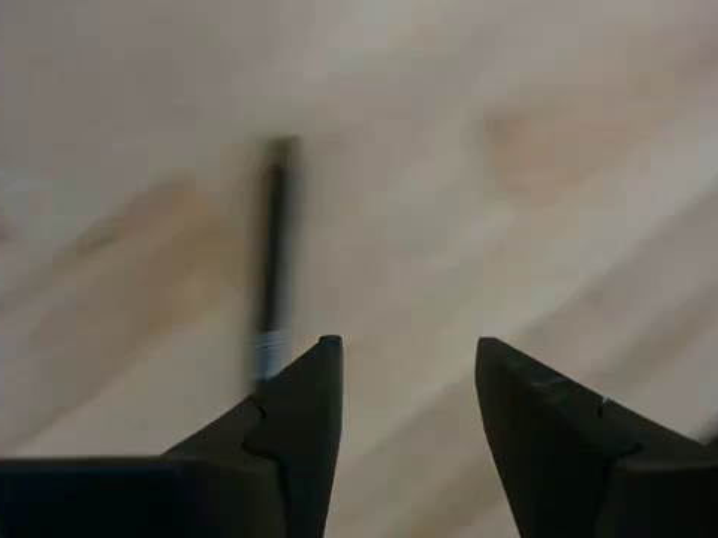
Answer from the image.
### The point at (x=39, y=66) or the point at (x=443, y=151), farther from camera?
The point at (x=443, y=151).

### The point at (x=525, y=334) or the point at (x=33, y=305), farther from camera?
The point at (x=525, y=334).

### The point at (x=646, y=32) or the point at (x=192, y=214), farther from camera?
The point at (x=646, y=32).

### How far off is the point at (x=504, y=393) from the point at (x=525, y=334)? Answer in cm.
14.6 centimeters.

